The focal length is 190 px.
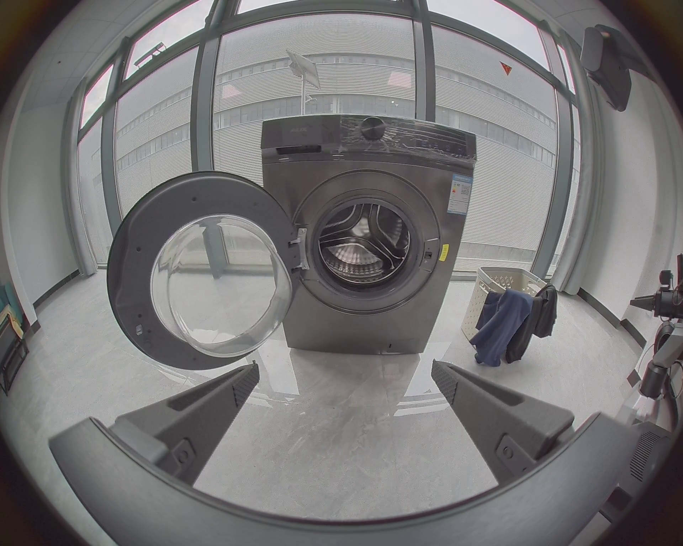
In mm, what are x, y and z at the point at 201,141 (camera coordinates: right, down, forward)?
(-950, -895, 897)

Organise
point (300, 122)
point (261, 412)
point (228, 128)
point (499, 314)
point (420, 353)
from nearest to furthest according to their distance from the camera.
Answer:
point (300, 122)
point (261, 412)
point (499, 314)
point (420, 353)
point (228, 128)

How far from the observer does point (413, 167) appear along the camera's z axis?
41.3 centimetres

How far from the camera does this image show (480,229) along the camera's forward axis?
1.242 metres

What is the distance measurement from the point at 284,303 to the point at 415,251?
0.393 metres

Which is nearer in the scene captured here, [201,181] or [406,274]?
[201,181]

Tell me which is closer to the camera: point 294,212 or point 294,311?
point 294,212

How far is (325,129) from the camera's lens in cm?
38.3

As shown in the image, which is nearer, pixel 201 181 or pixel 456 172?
pixel 201 181

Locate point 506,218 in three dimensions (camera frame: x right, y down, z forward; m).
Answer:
(1.376, -0.450, 1.181)

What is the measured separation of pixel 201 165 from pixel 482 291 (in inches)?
70.82

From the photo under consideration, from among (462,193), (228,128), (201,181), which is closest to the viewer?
(201,181)

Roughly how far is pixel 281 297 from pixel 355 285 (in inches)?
11.44

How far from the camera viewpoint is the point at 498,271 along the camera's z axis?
0.760 m

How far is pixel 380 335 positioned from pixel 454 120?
1.423 metres

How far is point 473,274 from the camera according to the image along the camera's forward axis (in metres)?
1.363

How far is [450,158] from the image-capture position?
386 millimetres

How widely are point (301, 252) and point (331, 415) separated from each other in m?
0.537

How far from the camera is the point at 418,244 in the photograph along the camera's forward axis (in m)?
0.518

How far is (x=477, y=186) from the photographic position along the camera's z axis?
1.097 m

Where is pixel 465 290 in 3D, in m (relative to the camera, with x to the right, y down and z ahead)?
(0.937, 0.132, 1.226)

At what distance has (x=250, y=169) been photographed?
3.587ft

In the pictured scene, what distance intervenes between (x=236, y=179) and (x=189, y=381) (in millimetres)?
780
